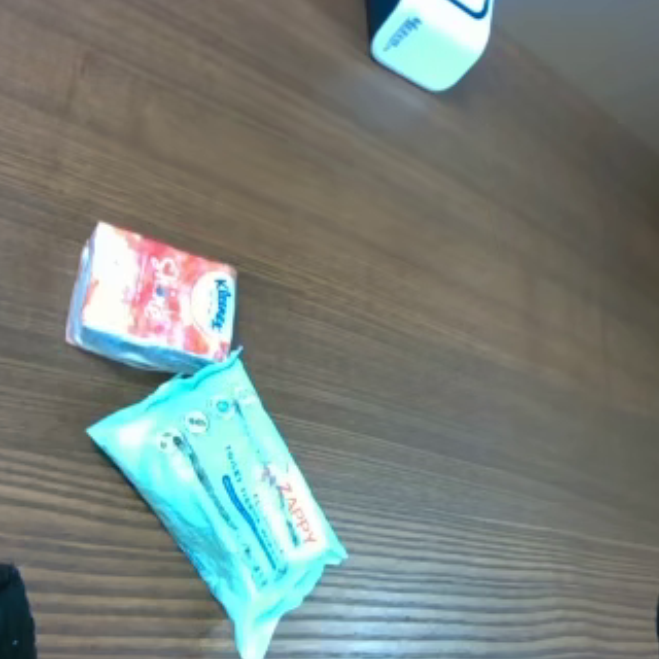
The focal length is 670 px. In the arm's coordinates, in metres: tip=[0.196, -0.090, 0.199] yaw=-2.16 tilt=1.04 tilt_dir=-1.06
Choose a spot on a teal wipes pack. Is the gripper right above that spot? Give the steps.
Teal wipes pack: at (192, 443)
Spot straight below the gripper: (4, 632)
Offset right in the picture ~ 0.055 m
Offset up in the picture ~ 0.078 m
Picture right, in the arm's axes = (cos(yaw), sin(yaw)) = (cos(-2.16), sin(-2.16)) = (-0.556, -0.831)
Picture up, in the arm's axes = (-sin(yaw), cos(yaw)) = (0.831, -0.556)
Move = offset right * picture right + offset up * picture up = 0.055 * (-0.556, -0.831) + 0.078 * (0.831, -0.556) = (0.034, -0.089) m
Goal = tip + move = (0.196, -0.090) + (0.034, -0.089) = (0.230, -0.179) m
Distance to move = sqrt(0.034**2 + (-0.089)**2) = 0.095 m
Lined up (within 0.02 m)? 0.095 >= 0.02, so no
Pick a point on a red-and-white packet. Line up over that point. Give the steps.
Red-and-white packet: at (151, 320)
Spot straight below the gripper: (4, 632)
Offset right in the picture ~ 0.030 m
Offset up in the picture ~ 0.132 m
Picture right, in the arm's axes = (cos(yaw), sin(yaw)) = (cos(-2.16), sin(-2.16)) = (-0.556, -0.831)
Picture up, in the arm's axes = (-sin(yaw), cos(yaw)) = (0.831, -0.556)
Move = offset right * picture right + offset up * picture up = 0.030 * (-0.556, -0.831) + 0.132 * (0.831, -0.556) = (0.093, -0.098) m
Goal = tip + move = (0.196, -0.090) + (0.093, -0.098) = (0.289, -0.188) m
Distance to move = sqrt(0.093**2 + (-0.098)**2) = 0.135 m
Lined up already (within 0.02 m)? 0.135 >= 0.02, so no
